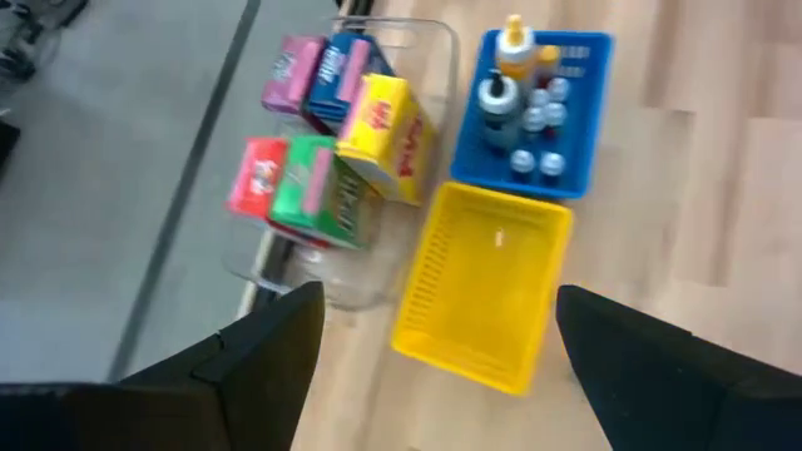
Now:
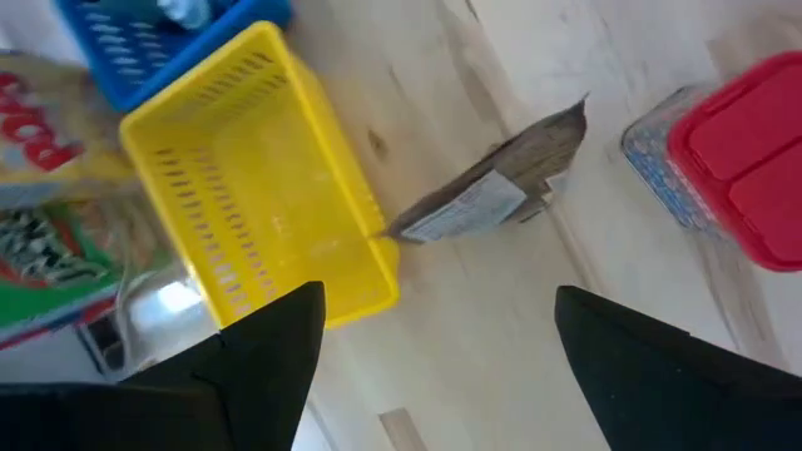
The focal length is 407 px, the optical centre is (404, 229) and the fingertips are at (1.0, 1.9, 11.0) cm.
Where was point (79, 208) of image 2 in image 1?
[371, 192]
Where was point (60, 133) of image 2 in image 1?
[413, 160]
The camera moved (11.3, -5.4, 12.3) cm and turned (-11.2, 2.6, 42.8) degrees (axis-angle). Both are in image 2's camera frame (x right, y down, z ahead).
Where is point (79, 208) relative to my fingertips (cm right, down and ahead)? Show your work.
Same point in image 1: (371, 192)
Lens distortion: small
With the camera's turn undone = (371, 192) rotated by (11.2, -2.6, -42.8) degrees = (307, 157)
Parallax in x = 307 - 79 = 228 px
Pixels from centre = 307 - 404 = -97 px
Depth = (focal length · move right - pixels from centre · move ahead) / parallax = (407 · 11.3 - (-97) · 12.3) / 228 = (4599.1 - (-1193.1)) / 228 = 5792.2 / 228 = 25.4 cm
Right of the camera ≈ -20.6 cm
Down from the camera ≈ -1.3 cm
From the fingertips = (right, down, depth) - fingertips = (-20.6, -1.3, 25.4) - (1.0, 1.9, 11.0) = (-21.6, -3.2, 14.4) cm
Would the fingertips close on that exact spot? no
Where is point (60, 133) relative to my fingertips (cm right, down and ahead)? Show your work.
Same point in image 1: (413, 160)
Lens distortion: small
With the camera's turn undone = (413, 160) rotated by (11.2, -2.6, -42.8) degrees = (315, 101)
Parallax in x = 315 - 60 = 255 px
Pixels from centre = 315 - 404 = -89 px
Depth = (focal length · move right - pixels from centre · move ahead) / parallax = (407 · 11.3 - (-89) · 12.3) / 255 = (4599.1 - (-1094.7)) / 255 = 5693.8 / 255 = 22.3 cm
Right of the camera ≈ -19.1 cm
Down from the camera ≈ -5.3 cm
From the fingertips = (right, down, depth) - fingertips = (-19.1, -5.3, 22.3) - (1.0, 1.9, 11.0) = (-20.1, -7.2, 11.3) cm
Would the fingertips close on that exact spot? no
